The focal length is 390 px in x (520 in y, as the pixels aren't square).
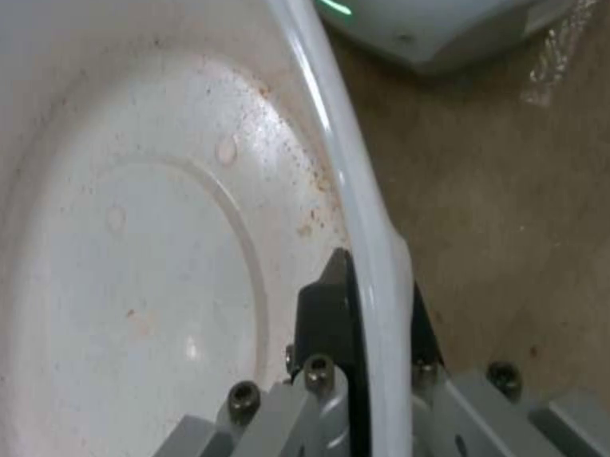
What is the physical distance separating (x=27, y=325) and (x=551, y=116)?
69.9cm

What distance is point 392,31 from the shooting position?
0.537m

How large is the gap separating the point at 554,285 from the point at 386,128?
1.136 feet

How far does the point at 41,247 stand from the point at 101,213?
0.037 meters

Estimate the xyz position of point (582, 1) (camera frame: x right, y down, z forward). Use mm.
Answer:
(432, -265, 589)

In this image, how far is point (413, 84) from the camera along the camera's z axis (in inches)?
26.92

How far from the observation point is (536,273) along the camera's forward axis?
63.1 centimetres

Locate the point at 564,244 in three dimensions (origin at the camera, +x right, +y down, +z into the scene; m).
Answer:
(0.422, 0.020, 0.614)

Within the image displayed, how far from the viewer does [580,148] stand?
60.0cm

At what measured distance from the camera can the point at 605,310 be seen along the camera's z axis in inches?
23.58

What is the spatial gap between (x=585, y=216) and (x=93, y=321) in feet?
2.255

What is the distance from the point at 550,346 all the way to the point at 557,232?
0.144 meters

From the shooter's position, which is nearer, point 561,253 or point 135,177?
point 135,177

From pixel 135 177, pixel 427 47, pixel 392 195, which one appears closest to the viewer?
pixel 135 177

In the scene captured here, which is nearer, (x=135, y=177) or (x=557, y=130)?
(x=135, y=177)

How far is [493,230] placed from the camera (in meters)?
0.651

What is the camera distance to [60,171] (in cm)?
20.6

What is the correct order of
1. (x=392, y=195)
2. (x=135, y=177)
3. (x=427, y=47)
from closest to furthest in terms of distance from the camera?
1. (x=135, y=177)
2. (x=427, y=47)
3. (x=392, y=195)

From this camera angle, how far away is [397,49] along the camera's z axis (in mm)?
566

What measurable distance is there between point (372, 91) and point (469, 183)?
212 millimetres

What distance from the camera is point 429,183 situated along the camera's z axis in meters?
0.684

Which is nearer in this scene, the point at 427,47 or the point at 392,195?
the point at 427,47

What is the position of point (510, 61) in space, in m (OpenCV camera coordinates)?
(0.338, -0.207, 0.628)
